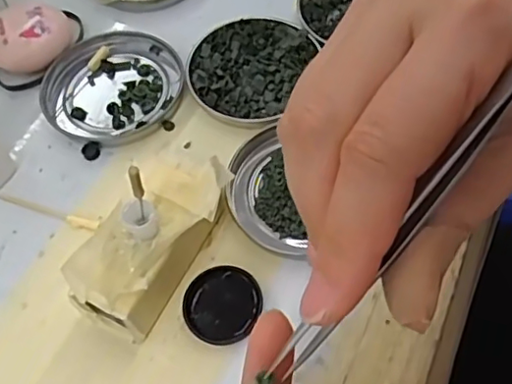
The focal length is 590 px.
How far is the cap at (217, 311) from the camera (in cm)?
27.7
